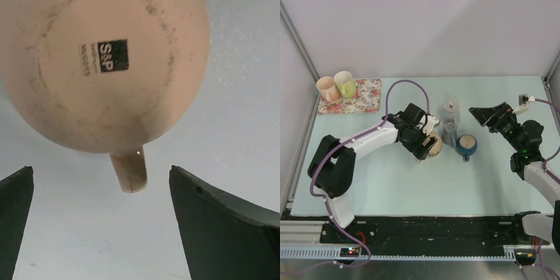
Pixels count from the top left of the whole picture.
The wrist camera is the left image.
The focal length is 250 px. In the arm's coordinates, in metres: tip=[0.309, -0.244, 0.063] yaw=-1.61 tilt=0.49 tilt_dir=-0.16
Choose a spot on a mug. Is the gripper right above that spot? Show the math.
Mug: at (102, 70)
Where the gripper would land: (97, 140)
Offset right in the picture: about 0.000 m
Offset up in the picture: about 0.062 m
Picture right, in the arm's axes = (cos(yaw), sin(yaw)) = (cos(-1.61), sin(-1.61)) = (-0.039, -0.999)
Picture up, in the arm's axes = (-sin(yaw), cos(yaw)) = (0.999, -0.039)
Move = offset right * picture right + offset up * picture up = 0.000 * (-0.039, -0.999) + 0.062 * (0.999, -0.039) = (0.062, -0.002) m
Target = tip + move = (0.309, -0.244) + (0.062, -0.002) = (0.371, -0.246) m
Distance to move = sqrt(0.062^2 + (-0.002)^2) = 0.062 m
Lined up (within 0.02 m)? 0.062 >= 0.02, so no
